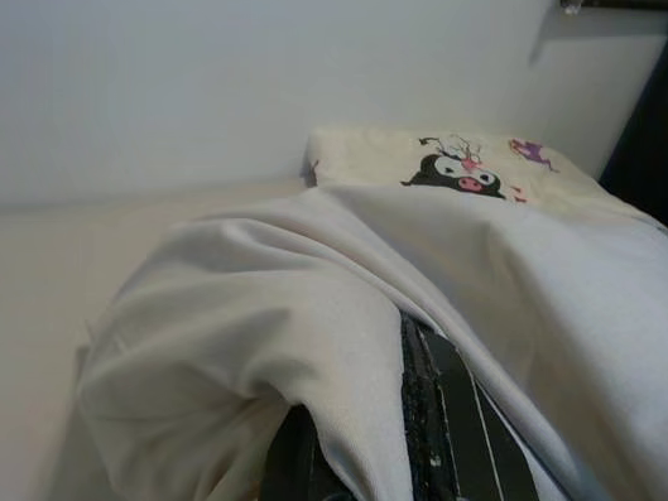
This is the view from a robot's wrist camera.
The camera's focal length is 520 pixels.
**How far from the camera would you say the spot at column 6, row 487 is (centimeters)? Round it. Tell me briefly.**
Looking through the camera, the spot at column 6, row 487 is about 40cm away.

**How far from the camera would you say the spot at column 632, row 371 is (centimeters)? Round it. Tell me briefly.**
Looking through the camera, the spot at column 632, row 371 is about 8cm away.

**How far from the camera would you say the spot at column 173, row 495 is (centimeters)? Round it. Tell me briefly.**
Looking through the camera, the spot at column 173, row 495 is about 12cm away.

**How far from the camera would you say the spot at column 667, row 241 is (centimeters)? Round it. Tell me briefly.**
Looking through the camera, the spot at column 667, row 241 is about 15cm away.

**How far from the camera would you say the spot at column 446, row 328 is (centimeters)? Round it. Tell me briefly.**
Looking through the camera, the spot at column 446, row 328 is about 10cm away.

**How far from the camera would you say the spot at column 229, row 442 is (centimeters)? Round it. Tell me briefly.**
Looking through the camera, the spot at column 229, row 442 is about 10cm away.

